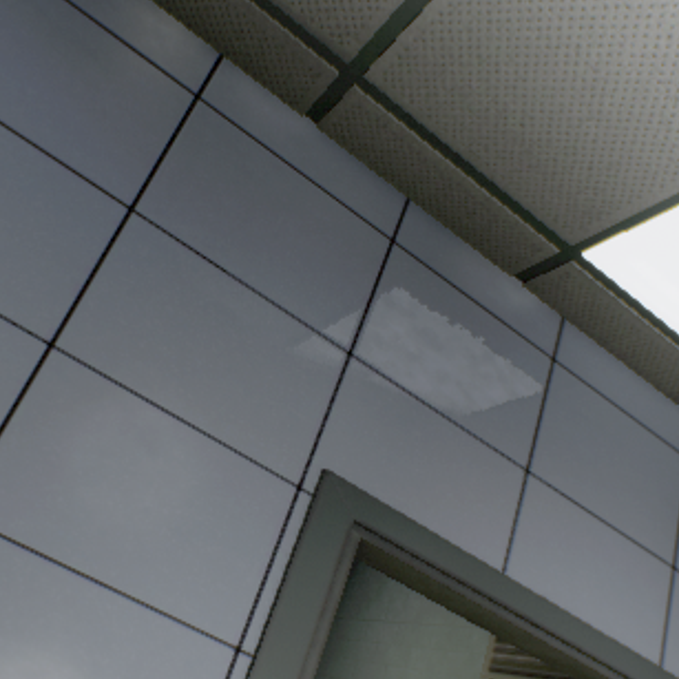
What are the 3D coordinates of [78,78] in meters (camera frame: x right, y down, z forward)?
(-0.77, -0.76, 2.08)

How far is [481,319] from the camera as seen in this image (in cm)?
270

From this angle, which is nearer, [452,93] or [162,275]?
[162,275]

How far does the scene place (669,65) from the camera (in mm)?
2032

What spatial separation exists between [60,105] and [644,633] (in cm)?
269

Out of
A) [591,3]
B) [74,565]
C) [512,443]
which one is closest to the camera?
[74,565]

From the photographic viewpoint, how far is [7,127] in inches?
75.1

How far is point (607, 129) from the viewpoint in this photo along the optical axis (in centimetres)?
223

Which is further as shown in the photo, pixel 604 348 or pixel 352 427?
pixel 604 348

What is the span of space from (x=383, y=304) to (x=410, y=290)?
0.45 ft

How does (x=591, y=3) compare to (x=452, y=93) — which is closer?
(x=591, y=3)

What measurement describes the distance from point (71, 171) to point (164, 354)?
0.58 m

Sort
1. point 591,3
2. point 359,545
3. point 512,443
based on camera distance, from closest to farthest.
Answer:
point 591,3 → point 359,545 → point 512,443

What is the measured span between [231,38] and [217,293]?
85 centimetres

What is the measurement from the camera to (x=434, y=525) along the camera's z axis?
7.54 feet

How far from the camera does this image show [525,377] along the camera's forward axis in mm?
2740

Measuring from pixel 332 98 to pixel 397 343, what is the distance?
836mm

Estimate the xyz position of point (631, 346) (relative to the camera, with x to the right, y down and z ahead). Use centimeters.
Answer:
(113, 4, 298)

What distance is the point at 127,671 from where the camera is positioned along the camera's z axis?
64.4 inches

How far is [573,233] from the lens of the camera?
8.50ft

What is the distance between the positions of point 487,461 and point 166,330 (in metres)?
1.22

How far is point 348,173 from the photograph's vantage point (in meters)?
2.56

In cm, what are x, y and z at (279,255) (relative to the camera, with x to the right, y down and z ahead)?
(-20, -26, 228)
